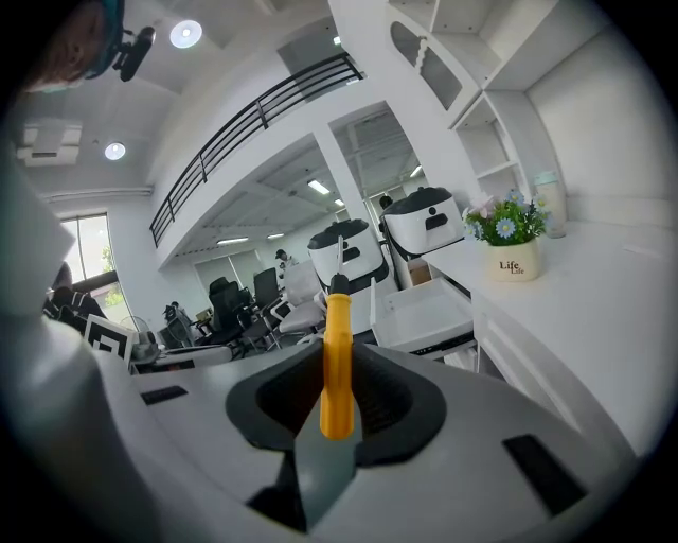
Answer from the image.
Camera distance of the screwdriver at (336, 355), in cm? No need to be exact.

Maybe 10 cm.

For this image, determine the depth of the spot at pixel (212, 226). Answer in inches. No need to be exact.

That's 134 in.

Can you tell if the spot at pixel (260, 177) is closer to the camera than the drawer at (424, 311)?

No.

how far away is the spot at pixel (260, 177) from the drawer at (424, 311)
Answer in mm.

I get 3287 mm.

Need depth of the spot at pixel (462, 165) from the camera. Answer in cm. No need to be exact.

Its depth is about 85 cm.

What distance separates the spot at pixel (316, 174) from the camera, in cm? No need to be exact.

Roughly 325 cm from the viewpoint.

